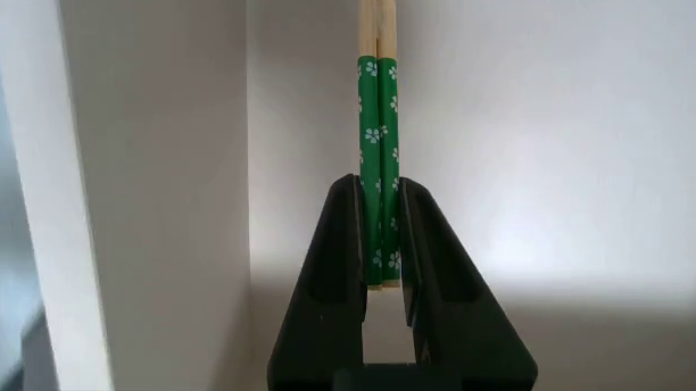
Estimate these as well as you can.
From the lens, the point at (124, 96) is about 4.8 inches away.
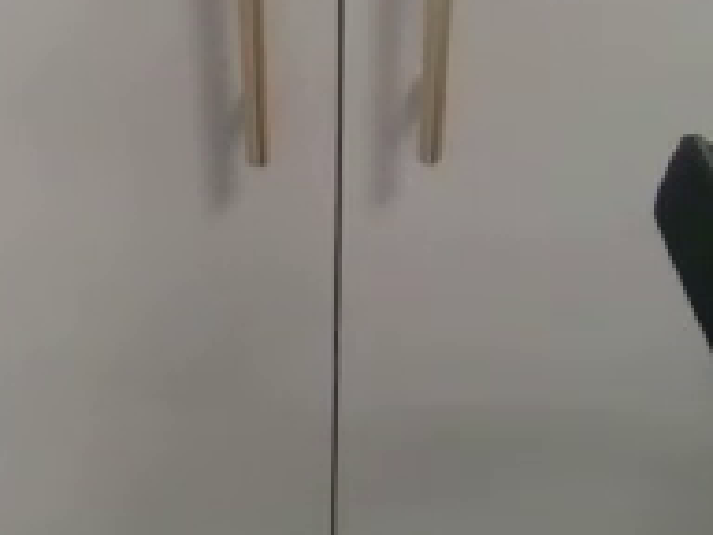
From the lens, the point at (618, 291) is about 27.3 inches away.
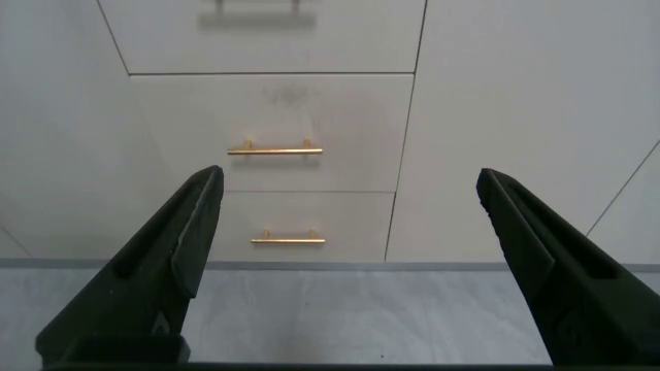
From the lens, the point at (354, 73) is about 19.3 inches away.
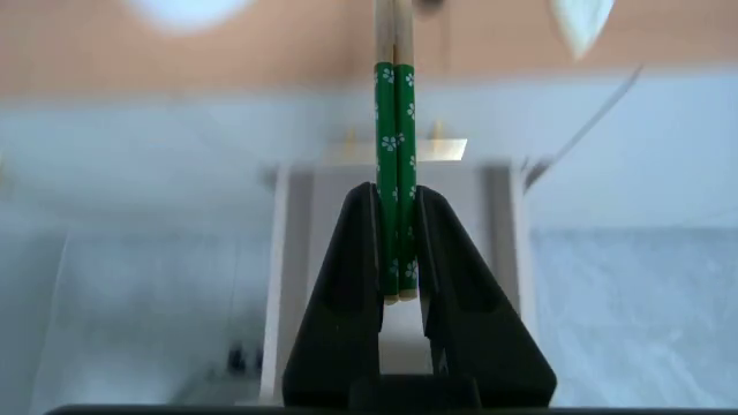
From the lens, the point at (172, 266) is about 42.9 inches away.
